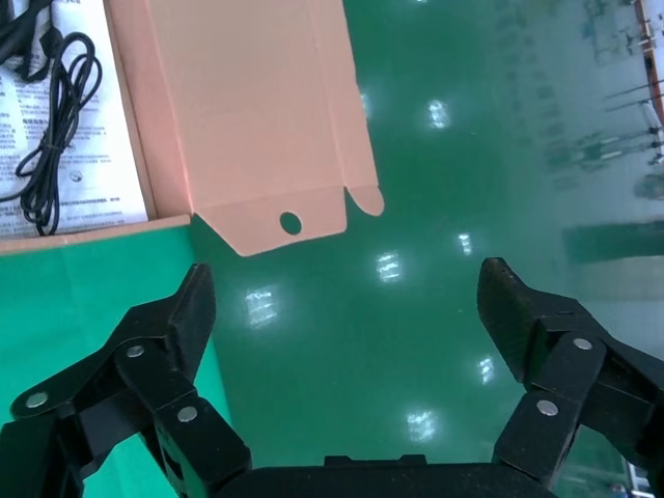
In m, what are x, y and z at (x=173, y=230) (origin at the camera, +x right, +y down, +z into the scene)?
(-0.143, -0.016, 0.405)

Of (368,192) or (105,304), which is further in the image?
(368,192)

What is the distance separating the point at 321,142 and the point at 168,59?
163 millimetres

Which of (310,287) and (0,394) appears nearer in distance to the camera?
(0,394)

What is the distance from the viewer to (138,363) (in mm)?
97

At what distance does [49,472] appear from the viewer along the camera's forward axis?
0.246 ft

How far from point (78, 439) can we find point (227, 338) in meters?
0.351

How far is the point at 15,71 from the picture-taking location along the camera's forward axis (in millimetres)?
322

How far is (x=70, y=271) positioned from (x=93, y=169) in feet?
0.273

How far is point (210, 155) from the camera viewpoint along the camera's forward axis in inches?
14.91

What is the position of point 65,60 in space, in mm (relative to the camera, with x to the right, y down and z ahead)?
(-210, -149, 349)

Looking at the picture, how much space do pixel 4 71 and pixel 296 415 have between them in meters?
0.404

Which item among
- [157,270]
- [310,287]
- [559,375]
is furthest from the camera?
[310,287]

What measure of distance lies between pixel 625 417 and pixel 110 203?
36.6cm

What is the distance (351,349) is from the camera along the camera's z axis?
56.9 cm

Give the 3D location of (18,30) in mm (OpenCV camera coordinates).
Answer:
(-226, -157, 317)

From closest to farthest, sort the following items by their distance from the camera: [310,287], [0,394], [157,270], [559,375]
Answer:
[559,375]
[0,394]
[157,270]
[310,287]

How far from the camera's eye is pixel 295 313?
506 mm

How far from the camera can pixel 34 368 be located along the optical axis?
0.311m

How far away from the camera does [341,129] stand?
1.581 feet

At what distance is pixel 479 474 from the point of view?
69mm

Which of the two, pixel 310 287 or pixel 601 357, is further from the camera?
pixel 310 287

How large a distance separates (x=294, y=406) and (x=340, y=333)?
0.111 meters
